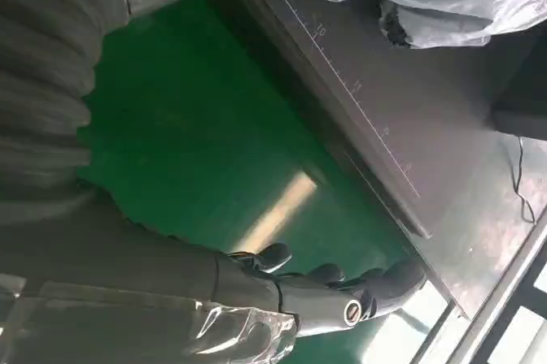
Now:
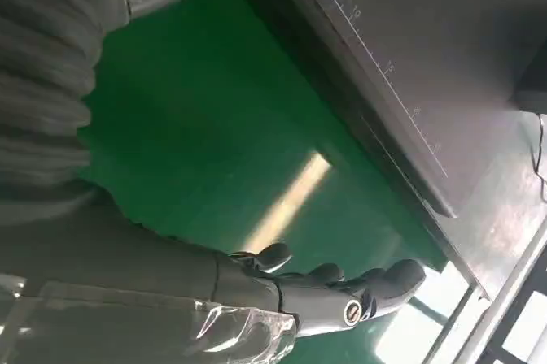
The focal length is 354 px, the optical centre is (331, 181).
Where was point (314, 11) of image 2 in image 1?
[276, 30]
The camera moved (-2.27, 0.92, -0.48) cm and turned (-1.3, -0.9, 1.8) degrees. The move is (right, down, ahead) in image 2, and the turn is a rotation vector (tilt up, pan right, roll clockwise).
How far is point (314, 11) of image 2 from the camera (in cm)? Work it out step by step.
Same point in image 1: (276, 30)
Lens distortion: small
Corrected for the turn = (276, 30) rotated by (1.3, 0.9, -1.8) degrees = (276, 23)
Parallax in x = 276 − 314 = -38 px
Pixels from centre = 276 − 331 = -55 px
Depth = (focal length × move right − pixels from centre × move ahead) ÷ parallax = (354 × (-2.27) − (-55) × (-0.48)) ÷ (-38) = (-803.58 − 26.4) ÷ (-38) = -829.98 ÷ (-38) = 21.8 cm
